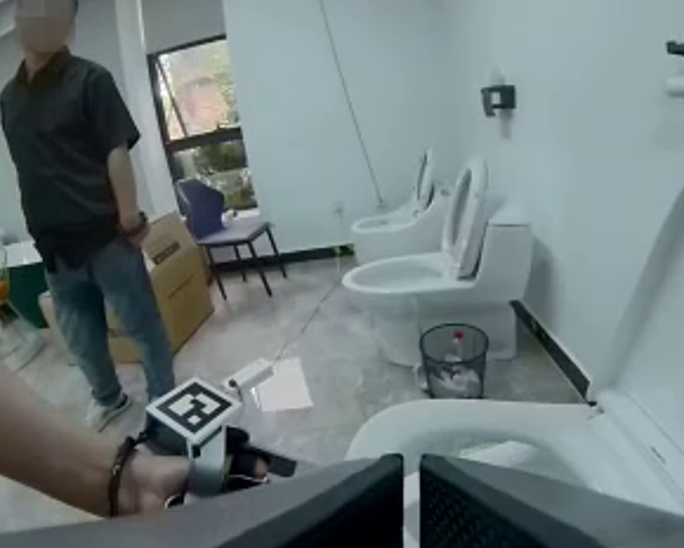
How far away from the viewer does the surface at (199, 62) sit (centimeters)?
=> approx. 276.9 centimeters
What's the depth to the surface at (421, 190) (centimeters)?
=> approx. 207.0 centimeters
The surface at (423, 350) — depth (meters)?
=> approx. 1.135 meters
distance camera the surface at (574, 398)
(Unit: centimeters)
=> approx. 109.3 centimeters
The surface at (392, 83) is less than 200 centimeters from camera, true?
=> no
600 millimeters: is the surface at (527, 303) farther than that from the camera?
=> yes
